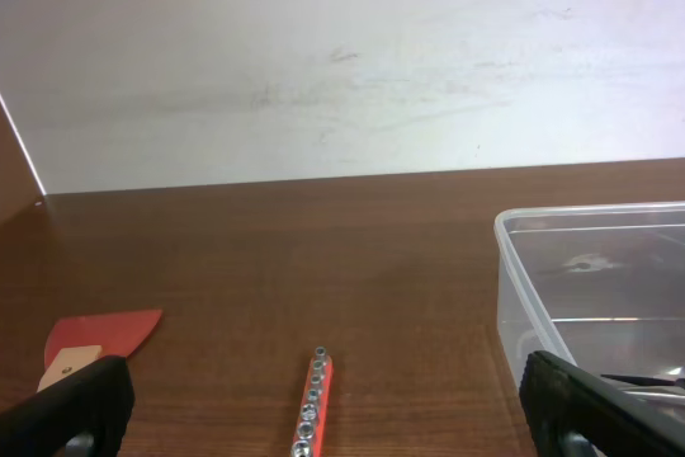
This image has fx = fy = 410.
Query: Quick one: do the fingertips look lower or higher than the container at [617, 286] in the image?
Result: Lower
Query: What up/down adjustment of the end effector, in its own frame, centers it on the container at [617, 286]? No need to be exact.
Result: Down 11 cm
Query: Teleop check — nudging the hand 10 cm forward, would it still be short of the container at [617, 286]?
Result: Yes
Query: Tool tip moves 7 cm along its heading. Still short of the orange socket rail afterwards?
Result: Yes
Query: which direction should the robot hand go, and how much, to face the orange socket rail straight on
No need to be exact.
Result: Left 1 cm, down 15 cm
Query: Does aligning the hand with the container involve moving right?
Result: Yes
